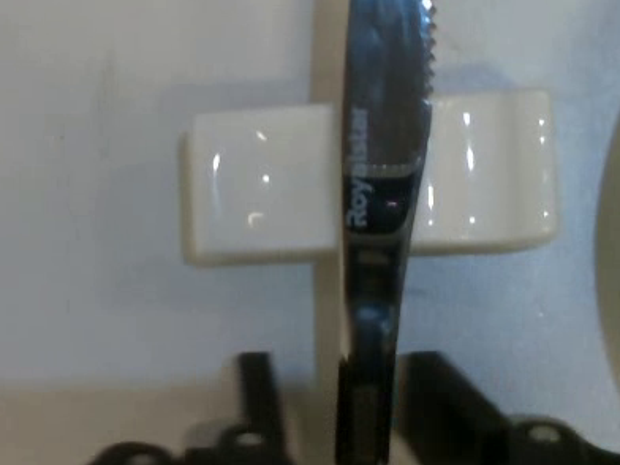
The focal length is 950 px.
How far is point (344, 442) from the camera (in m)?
0.198
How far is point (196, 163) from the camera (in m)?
0.205
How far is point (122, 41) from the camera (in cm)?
22.1
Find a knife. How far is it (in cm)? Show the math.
Location: (385, 130)
Endpoints: (342, 208), (414, 210)
Size in pixels = √((414 − 342)² + (210 − 208)²) = 72 px
Real size ≈ 1.4 cm
Distance = focal length × real size / size in pixels = 950 × 1.4 / 72 = 18.5 cm
